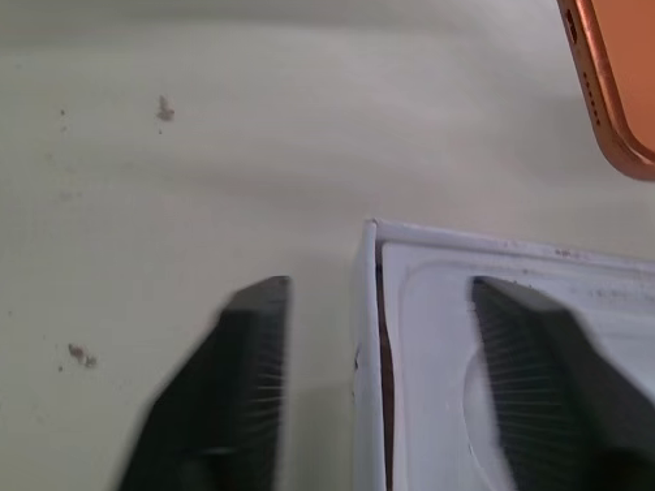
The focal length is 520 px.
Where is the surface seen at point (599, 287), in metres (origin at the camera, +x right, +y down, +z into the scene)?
(0.080, 0.012, 0.148)

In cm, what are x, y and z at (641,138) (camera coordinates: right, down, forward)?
(7.3, -2.5, 11.8)

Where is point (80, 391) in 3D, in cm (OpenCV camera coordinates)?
(-5.6, 3.3, 11.6)

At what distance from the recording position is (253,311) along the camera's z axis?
8.3 centimetres

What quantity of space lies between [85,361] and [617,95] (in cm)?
13.8

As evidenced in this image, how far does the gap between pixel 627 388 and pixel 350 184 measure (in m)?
0.11

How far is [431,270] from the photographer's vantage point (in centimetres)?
14.0

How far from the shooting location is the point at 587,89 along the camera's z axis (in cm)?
11.9

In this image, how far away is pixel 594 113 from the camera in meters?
0.12

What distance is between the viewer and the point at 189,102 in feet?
0.57

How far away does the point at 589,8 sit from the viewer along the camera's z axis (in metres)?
0.12

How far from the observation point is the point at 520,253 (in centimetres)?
14.6

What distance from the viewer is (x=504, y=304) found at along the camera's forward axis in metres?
0.09

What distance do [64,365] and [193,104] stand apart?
0.10 m

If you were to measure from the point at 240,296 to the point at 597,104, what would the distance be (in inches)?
3.60

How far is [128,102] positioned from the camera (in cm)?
17.0
